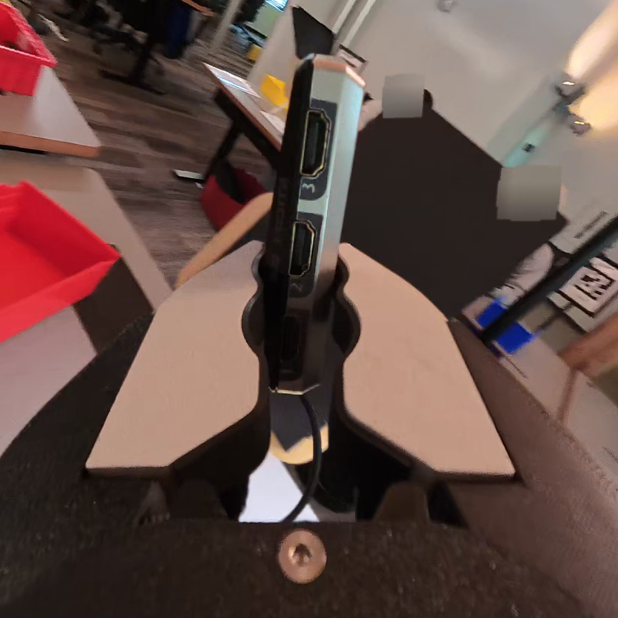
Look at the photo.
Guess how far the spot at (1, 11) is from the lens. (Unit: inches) 36.5 inches
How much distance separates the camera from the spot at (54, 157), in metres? 0.935 metres
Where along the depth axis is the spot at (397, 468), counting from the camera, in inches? 2.7 inches
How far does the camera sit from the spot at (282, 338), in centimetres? 11.3 centimetres
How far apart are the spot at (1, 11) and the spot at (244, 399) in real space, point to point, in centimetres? 136.9 centimetres
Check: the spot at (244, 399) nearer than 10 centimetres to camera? yep
